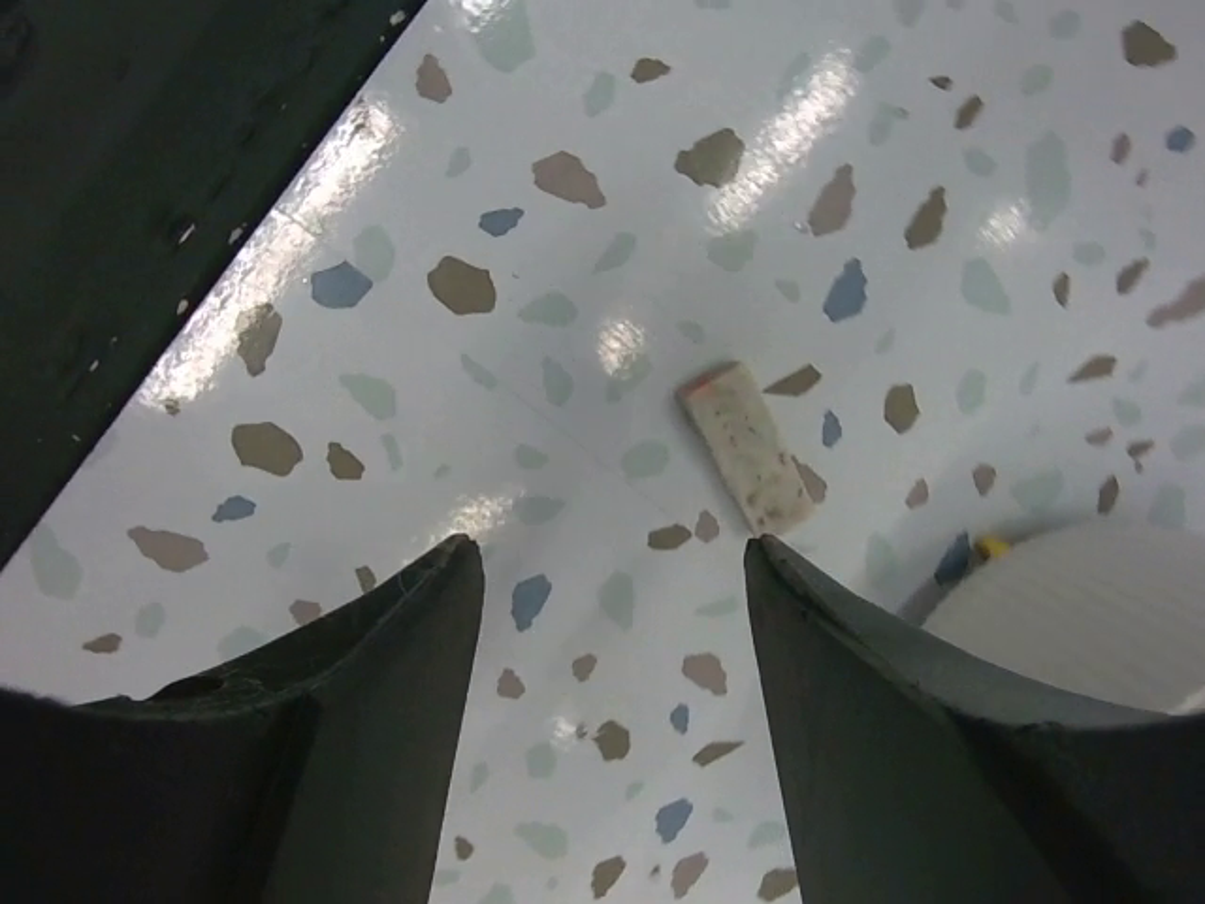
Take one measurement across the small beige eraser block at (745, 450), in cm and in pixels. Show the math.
Physical size ≈ 2.1 cm
Opposite edges: (716, 467), (779, 433)
Size in the image = sqrt((779 - 716)^2 + (467 - 433)^2) = 72 px
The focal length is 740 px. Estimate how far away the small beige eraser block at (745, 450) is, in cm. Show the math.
Depth = focal length * physical size / size in the image = 740 * 2.1 / 72 = 21.6 cm
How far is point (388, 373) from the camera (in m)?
0.205
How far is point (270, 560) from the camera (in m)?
0.213
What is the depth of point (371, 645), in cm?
9.0
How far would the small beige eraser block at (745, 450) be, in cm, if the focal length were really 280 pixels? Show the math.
Depth = focal length * physical size / size in the image = 280 * 2.1 / 72 = 8.2 cm
